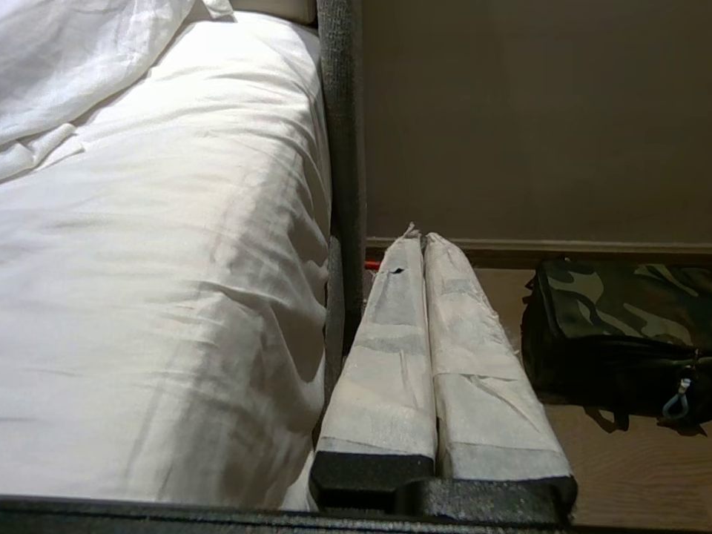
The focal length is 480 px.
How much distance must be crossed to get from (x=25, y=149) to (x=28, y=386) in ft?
0.720

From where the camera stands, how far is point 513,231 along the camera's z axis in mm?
1031

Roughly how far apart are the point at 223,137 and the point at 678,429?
852 mm

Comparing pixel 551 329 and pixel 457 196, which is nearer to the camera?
pixel 551 329

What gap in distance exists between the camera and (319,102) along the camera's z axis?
569mm

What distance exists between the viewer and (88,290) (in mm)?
257

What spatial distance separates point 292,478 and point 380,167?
2.220 ft

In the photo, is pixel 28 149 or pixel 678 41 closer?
pixel 28 149

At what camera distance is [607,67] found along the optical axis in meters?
0.791

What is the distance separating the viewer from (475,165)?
3.058 feet

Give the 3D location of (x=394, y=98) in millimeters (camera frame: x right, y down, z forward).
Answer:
(71, -302, 854)

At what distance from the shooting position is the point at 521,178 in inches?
37.17

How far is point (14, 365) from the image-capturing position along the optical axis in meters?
0.222

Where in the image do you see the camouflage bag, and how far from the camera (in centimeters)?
(634, 327), 73.0 centimeters

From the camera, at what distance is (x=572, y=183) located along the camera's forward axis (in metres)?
0.942

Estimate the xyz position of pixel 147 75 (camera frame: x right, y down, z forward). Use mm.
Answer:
(-198, -184, 466)

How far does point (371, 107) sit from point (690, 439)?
31.10 inches
